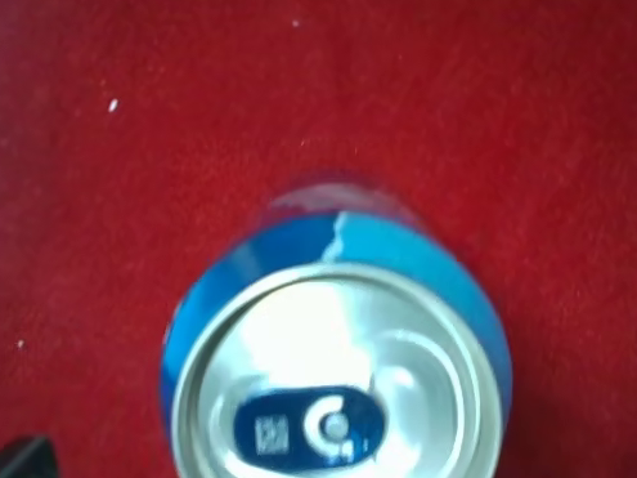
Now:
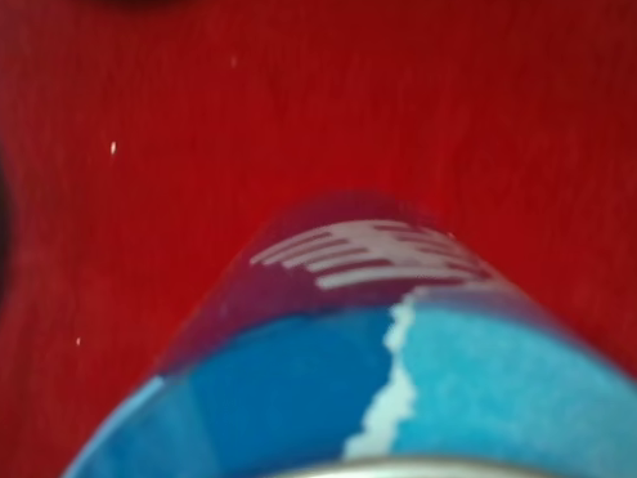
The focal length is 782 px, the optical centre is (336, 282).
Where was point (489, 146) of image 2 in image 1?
[598, 209]
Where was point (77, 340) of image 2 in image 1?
[20, 342]
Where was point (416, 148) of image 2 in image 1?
[505, 192]
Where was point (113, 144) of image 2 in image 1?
[114, 101]
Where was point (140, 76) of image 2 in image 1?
[168, 16]
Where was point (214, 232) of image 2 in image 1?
[223, 242]
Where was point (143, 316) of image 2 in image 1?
[111, 326]
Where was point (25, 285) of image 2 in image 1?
out of view
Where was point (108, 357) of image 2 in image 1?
[57, 367]
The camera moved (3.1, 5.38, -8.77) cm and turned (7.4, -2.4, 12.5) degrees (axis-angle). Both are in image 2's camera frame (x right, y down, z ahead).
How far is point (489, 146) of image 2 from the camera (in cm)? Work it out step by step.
Same point in image 1: (598, 209)
Lens distortion: small
With the camera's turn undone = (598, 209) rotated by (-7.4, 2.4, -12.5) degrees = (621, 250)
Parallax in x = 621 - 489 = 132 px
Pixels from centre = 621 - 336 = 285 px
Depth = (focal length * move right - pixels from centre * move ahead) / parallax = (782 * 3.1 - 285 * (-8.77)) / 132 = (2424.2 - (-2499.45)) / 132 = 4923.65 / 132 = 37.3 cm
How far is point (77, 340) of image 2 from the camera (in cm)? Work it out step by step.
Same point in image 1: (20, 342)
Lens distortion: small
With the camera's turn undone = (20, 342) rotated by (-7.4, 2.4, -12.5) degrees = (82, 507)
Parallax in y = 507 - 340 = 167 px
Pixels from centre = 507 - 282 = 225 px
Depth = (focal length * move down - pixels from centre * move ahead) / parallax = (782 * 5.38 - 225 * (-8.77)) / 167 = (4207.16 - (-1973.25)) / 167 = 6180.41 / 167 = 37.0 cm
